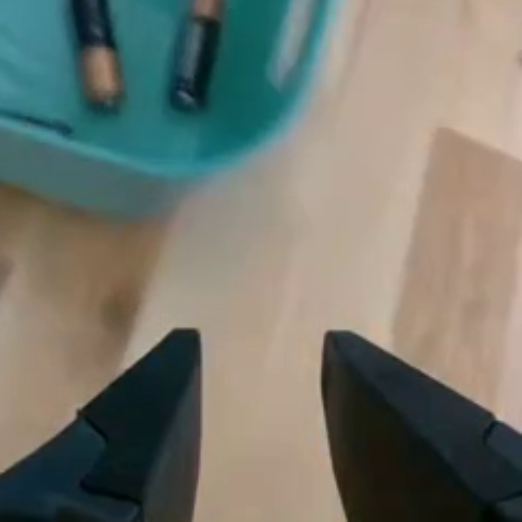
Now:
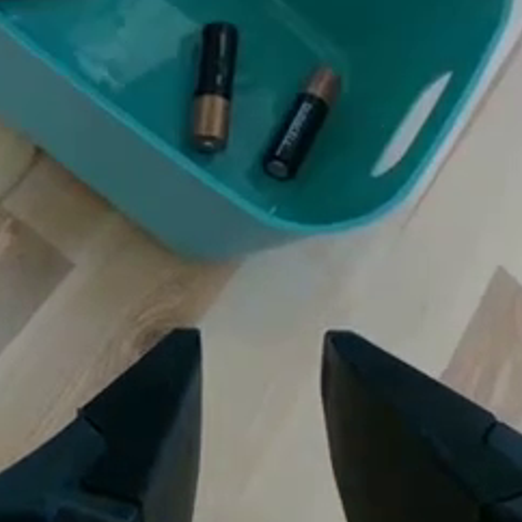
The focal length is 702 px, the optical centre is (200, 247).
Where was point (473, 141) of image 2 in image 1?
[378, 6]
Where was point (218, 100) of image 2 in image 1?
[103, 52]
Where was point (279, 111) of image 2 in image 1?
[171, 41]
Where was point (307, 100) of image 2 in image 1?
[196, 22]
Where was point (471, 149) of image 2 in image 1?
[378, 16]
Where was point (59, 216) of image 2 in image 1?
out of view
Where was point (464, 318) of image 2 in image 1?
[416, 188]
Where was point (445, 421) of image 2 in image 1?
on the gripper
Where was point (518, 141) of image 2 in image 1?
out of view
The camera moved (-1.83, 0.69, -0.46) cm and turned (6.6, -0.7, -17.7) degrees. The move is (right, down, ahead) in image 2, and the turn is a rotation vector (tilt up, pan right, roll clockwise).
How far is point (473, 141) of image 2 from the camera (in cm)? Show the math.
Match in image 1: (378, 6)
Lens distortion: small
With the camera's turn undone = (378, 6) rotated by (-6.6, 0.7, 17.7) degrees = (433, 156)
Disparity in x = 433 - 473 = -40 px
Pixels from centre = 433 - 200 = 233 px
Depth = (focal length · move right - pixels from centre · move ahead) / disparity = (702 · (-1.83) - 233 · (-0.46)) / (-40) = (-1284.66 - (-107.18)) / (-40) = -1177.48 / (-40) = 29.4 cm
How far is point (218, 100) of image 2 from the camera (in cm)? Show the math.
Match in image 1: (103, 52)
Lens distortion: small
With the camera's turn undone = (103, 52) rotated by (-6.6, 0.7, 17.7) degrees = (164, 118)
Disparity in x = 164 - 218 = -54 px
Pixels from centre = 164 - 200 = -36 px
Depth = (focal length · move right - pixels from centre · move ahead) / disparity = (702 · (-1.83) - (-36) · (-0.46)) / (-54) = (-1284.66 - 16.56) / (-54) = -1301.22 / (-54) = 24.1 cm
